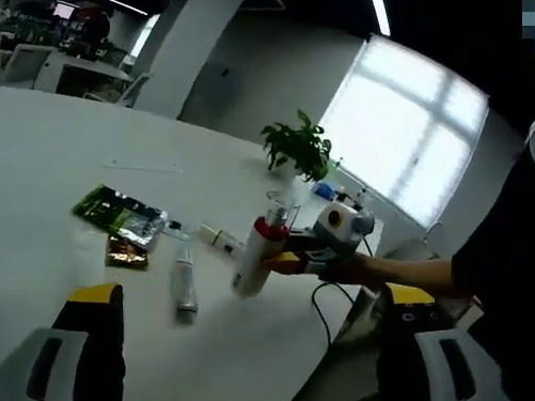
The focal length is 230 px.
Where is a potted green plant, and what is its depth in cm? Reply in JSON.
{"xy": [300, 148], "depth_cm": 105.0}
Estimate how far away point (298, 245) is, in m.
0.351
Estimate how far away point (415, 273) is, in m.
0.284
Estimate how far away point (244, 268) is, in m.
0.293
